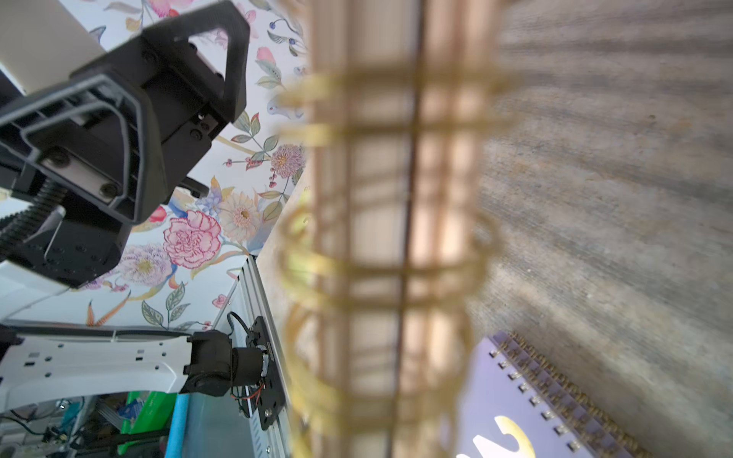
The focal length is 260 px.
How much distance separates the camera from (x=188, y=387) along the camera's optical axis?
15.92 inches

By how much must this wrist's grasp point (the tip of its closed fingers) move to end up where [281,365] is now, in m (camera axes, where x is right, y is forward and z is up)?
(-0.147, 0.395, -0.210)

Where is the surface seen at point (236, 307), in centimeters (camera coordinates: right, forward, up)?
(-33.6, 71.3, -22.8)

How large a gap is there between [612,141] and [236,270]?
0.810 m

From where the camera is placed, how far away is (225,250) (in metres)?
0.713

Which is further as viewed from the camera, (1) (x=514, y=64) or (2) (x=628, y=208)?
(1) (x=514, y=64)

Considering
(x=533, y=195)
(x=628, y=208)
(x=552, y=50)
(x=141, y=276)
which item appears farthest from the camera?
(x=141, y=276)

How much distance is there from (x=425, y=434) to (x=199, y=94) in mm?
213

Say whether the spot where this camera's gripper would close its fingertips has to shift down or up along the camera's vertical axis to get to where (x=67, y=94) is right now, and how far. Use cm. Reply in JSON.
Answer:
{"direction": "up", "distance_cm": 9.3}

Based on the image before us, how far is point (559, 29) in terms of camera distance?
301mm

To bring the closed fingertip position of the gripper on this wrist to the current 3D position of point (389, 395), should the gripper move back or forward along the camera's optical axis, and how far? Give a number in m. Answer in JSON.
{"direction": "back", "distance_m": 0.035}

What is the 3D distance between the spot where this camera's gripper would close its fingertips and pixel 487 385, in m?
0.173

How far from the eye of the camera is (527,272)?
0.250 metres

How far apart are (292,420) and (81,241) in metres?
0.393

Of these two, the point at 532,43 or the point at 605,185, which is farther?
the point at 532,43

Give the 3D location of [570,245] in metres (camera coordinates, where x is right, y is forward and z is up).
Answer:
(0.193, 0.233, -0.022)

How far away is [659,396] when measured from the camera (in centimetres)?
17.4

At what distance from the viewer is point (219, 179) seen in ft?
2.075

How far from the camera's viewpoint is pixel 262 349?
0.539m

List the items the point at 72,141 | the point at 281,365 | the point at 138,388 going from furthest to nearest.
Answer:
1. the point at 281,365
2. the point at 138,388
3. the point at 72,141

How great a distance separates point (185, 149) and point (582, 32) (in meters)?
0.406

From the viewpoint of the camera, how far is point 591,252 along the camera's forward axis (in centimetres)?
22.1

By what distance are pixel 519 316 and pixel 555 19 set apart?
32.9 centimetres

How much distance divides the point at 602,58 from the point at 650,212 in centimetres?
15.9

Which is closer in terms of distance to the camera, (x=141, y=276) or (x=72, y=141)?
(x=72, y=141)

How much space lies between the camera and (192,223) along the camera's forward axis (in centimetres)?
64.5

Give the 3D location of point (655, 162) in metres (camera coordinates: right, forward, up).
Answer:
(0.244, 0.210, 0.043)
